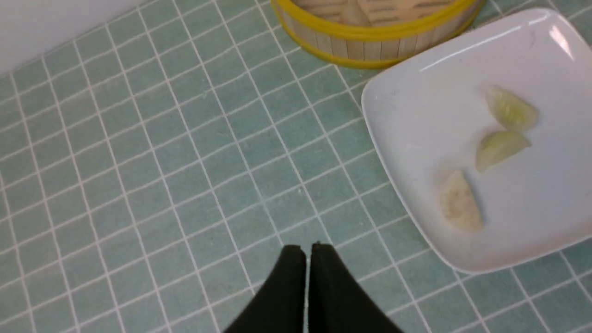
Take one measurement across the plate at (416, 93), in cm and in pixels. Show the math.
Physical size ~ 23.6 cm
Edge pixels: (458, 36), (546, 254)
Size in the image = sqrt((546 - 458)**2 + (254 - 36)**2) = 235 px
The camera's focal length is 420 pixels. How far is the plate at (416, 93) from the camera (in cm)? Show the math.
Distance = focal length * physical size / size in the image = 420 * 23.6 / 235 = 42.2 cm
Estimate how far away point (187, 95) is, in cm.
50.8
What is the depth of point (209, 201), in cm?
46.4
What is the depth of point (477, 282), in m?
0.398
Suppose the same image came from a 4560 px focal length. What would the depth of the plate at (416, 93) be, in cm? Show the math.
Distance = focal length * physical size / size in the image = 4560 * 23.6 / 235 = 457.9 cm
